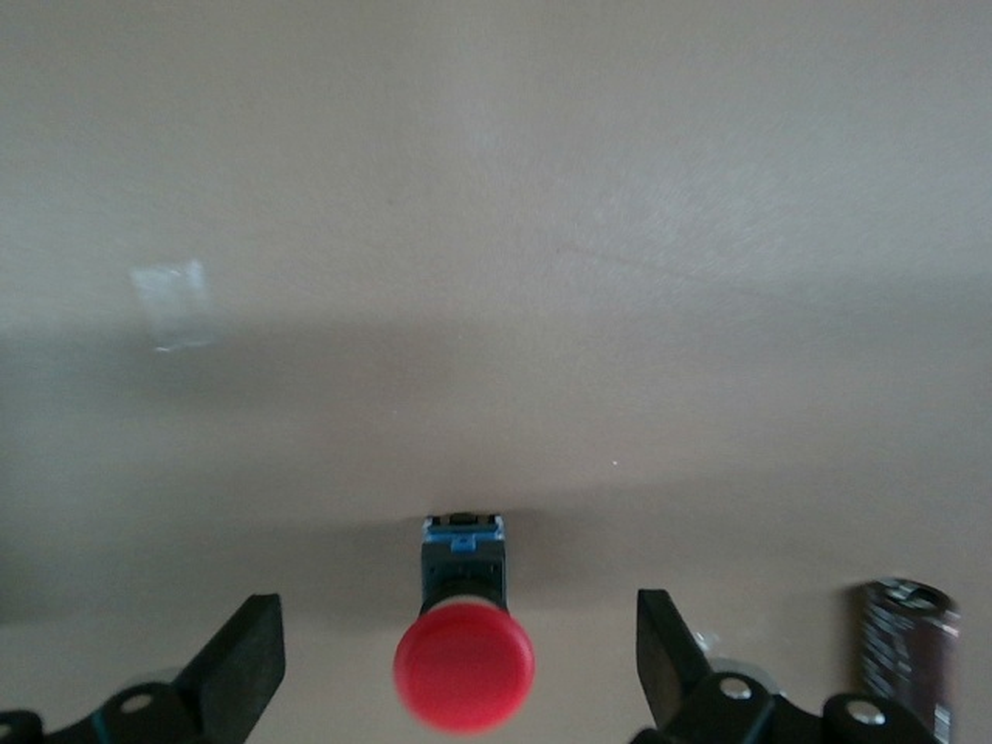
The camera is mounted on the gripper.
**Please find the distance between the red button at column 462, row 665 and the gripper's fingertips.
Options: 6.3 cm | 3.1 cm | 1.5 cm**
1.5 cm

